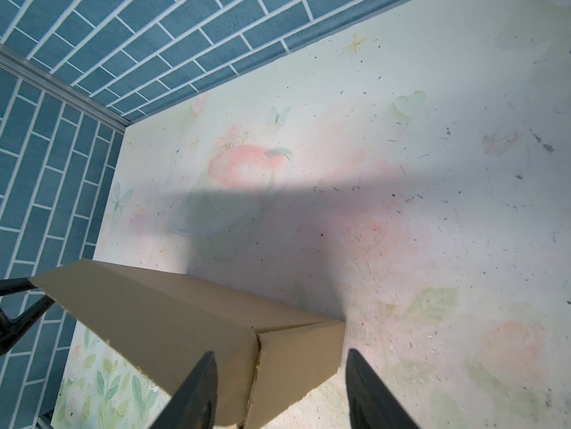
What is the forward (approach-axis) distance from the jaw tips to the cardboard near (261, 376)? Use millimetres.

24

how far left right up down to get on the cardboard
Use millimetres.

left by 8, then down by 44

